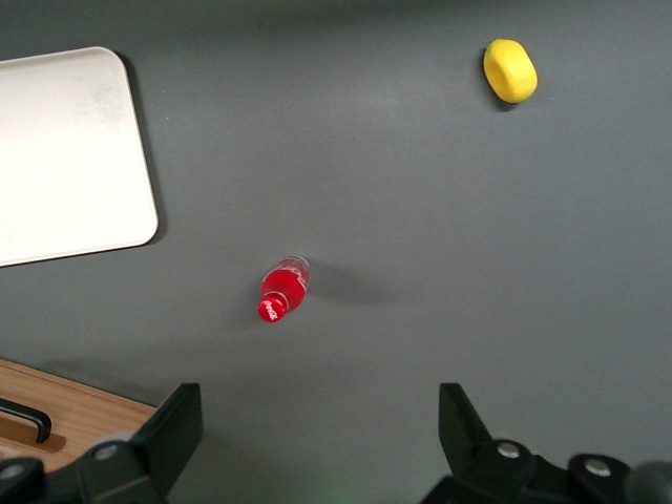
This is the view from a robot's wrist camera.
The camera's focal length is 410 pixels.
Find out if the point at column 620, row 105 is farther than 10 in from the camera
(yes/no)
yes
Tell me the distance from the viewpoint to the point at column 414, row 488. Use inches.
25.3 in
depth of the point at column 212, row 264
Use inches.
23.3 in
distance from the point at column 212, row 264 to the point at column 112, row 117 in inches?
9.7 in
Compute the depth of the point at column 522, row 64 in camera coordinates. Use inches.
20.0 in
